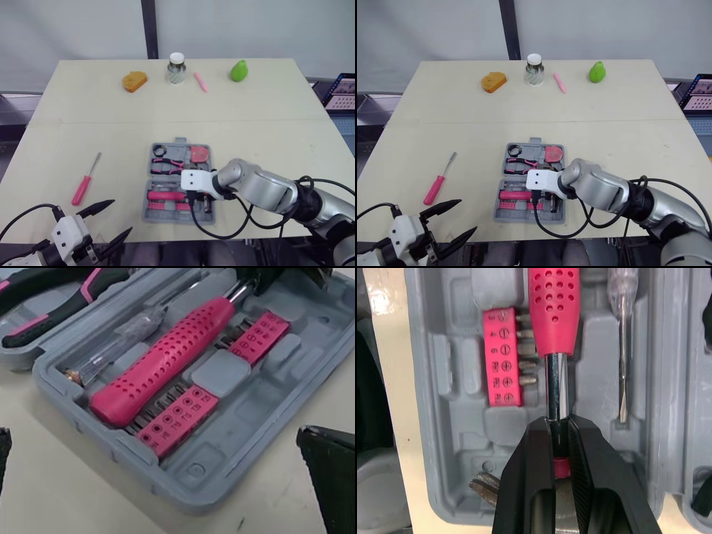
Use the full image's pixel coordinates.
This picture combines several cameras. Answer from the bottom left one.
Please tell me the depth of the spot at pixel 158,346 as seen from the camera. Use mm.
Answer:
243 mm.
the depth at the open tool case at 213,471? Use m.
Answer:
0.206 m.
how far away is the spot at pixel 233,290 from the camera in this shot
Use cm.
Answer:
27.8 cm.
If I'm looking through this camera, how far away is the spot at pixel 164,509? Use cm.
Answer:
19.7 cm.
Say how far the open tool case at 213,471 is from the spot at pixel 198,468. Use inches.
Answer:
0.3 in.
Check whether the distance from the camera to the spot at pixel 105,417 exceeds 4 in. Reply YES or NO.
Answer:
YES.
